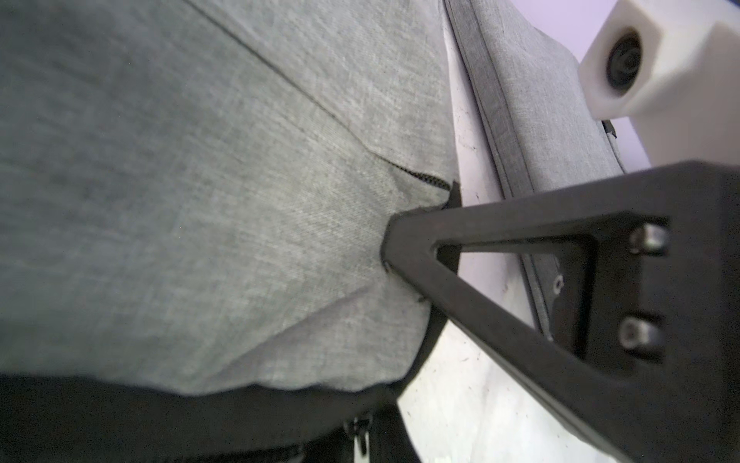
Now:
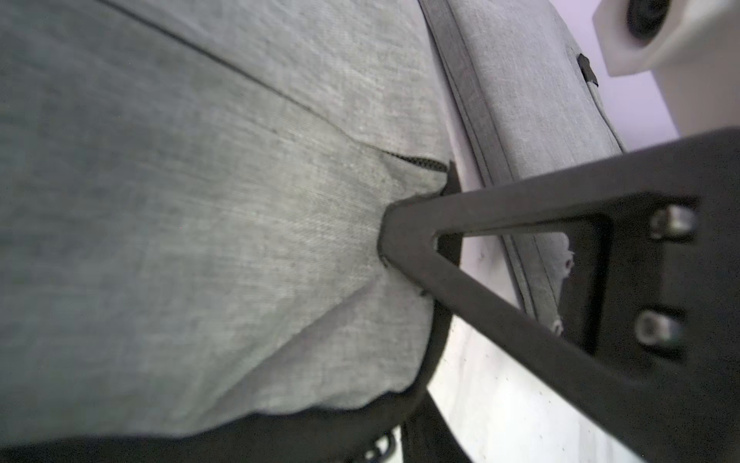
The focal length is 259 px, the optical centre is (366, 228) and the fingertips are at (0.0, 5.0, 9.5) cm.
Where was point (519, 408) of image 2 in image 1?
[539, 448]
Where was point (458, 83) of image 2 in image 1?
[490, 120]
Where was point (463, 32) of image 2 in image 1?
[499, 75]
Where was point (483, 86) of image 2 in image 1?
[516, 126]
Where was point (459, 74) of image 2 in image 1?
[493, 112]
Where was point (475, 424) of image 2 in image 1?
[497, 459]
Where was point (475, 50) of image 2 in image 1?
[511, 92]
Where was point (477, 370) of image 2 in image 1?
[499, 403]
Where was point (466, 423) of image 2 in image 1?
[489, 456]
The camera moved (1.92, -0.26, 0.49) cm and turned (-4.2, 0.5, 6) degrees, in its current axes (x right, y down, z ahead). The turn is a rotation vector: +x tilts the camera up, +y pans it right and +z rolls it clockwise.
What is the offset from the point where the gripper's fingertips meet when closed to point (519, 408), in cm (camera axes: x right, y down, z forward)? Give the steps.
In image 1: (539, 448)
Lens distortion: small
Without the rotation = (539, 448) rotated by (4.2, -0.5, -6) degrees = (546, 399)
Disparity in x = 546 - 519 = 27 px
Pixels from centre = 546 - 366 = 180 px
Depth = (focal length · move right - pixels from centre · move ahead) / disparity = (259 · 1.92 - 180 · 0.49) / 27 = (497.28 - 88.2) / 27 = 409.08 / 27 = 15.2 cm
Right of the camera ≈ 9.1 cm
Down from the camera ≈ 9.9 cm
Offset = (right, down, depth) - fingertips = (9.1, 9.9, 15.2) - (0.0, 5.0, 9.5) = (9.1, 4.9, 5.7) cm
Is that point where the fingertips would close? no
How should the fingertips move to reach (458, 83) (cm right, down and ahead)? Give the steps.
In image 1: (490, 120)
Lens distortion: small, but non-square pixels can throw off triangulation
Estimated depth ≈ 19.4 cm
Right of the camera ≈ 6.9 cm
Down from the camera ≈ -10.2 cm
Offset = (right, down, depth) - fingertips = (6.9, -10.2, 19.4) - (0.0, 5.0, 9.5) = (6.9, -15.2, 9.9) cm
Is that point where the fingertips would close? no
